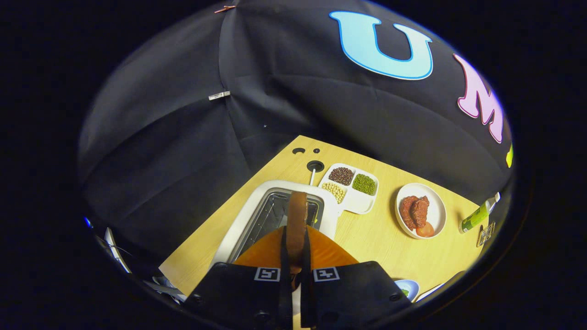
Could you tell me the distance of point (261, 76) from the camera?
510 millimetres

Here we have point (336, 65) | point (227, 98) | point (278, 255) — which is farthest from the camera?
point (227, 98)

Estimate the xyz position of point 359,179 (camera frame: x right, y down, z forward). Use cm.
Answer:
(17.7, 2.8, 41.0)

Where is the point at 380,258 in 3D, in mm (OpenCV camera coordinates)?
(185, 225, 244)

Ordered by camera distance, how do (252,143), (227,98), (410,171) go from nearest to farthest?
(410,171) < (227,98) < (252,143)

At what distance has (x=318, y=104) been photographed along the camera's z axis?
507 mm

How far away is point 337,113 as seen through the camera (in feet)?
1.62

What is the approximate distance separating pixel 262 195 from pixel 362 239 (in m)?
0.26

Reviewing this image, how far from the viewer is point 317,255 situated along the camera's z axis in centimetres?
8.9

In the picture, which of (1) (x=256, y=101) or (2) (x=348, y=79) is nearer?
(2) (x=348, y=79)

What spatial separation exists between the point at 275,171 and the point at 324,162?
0.17 metres

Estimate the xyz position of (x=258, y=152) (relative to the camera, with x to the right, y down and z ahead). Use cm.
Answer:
(-23.0, -12.6, 85.7)

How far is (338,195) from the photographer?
37.0 cm

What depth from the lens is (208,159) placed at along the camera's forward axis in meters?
0.62

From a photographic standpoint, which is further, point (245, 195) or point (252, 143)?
point (252, 143)

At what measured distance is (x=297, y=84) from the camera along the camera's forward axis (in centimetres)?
47.7

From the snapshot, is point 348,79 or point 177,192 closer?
point 348,79

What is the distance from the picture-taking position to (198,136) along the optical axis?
0.54 metres

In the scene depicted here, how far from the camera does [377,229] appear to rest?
0.30 m

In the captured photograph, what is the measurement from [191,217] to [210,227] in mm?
434

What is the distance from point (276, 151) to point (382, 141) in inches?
21.29

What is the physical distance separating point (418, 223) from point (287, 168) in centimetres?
43.2

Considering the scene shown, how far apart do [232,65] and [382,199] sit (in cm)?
83.4
